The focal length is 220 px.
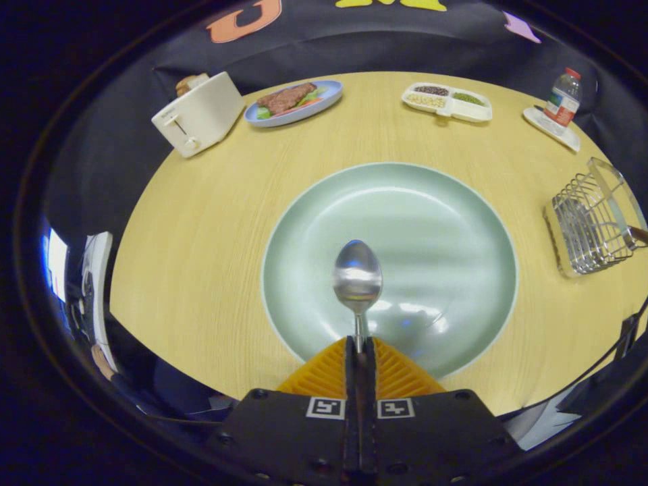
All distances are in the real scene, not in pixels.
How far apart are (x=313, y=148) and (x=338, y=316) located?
0.800 feet

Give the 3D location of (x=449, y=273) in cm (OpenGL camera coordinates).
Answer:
(9.8, -2.7, -15.0)

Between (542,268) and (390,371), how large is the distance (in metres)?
0.179

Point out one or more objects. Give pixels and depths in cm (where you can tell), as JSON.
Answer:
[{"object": "spoon", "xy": [357, 275]}, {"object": "round wooden table", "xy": [200, 229], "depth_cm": 26.6}, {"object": "green plate", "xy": [464, 270], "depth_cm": 14.6}, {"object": "toaster", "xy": [198, 113]}, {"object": "wire cutlery holder", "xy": [588, 226]}]

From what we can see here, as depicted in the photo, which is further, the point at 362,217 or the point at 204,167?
the point at 204,167

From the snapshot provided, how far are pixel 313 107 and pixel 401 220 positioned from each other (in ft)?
0.909

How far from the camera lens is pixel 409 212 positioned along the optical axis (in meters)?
0.181

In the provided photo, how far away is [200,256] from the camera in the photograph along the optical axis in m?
0.245

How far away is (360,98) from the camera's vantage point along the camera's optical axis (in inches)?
12.87

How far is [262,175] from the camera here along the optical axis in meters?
0.275

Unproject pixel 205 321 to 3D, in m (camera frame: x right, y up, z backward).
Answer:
(-0.140, -0.097, -0.204)

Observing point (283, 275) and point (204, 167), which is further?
point (204, 167)

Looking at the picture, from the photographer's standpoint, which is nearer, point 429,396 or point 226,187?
point 429,396

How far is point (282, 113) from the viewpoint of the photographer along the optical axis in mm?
303

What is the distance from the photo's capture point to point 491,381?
0.325 ft

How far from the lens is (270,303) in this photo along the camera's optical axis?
0.158 meters

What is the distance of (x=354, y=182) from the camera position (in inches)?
7.73

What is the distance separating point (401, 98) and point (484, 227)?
0.330m
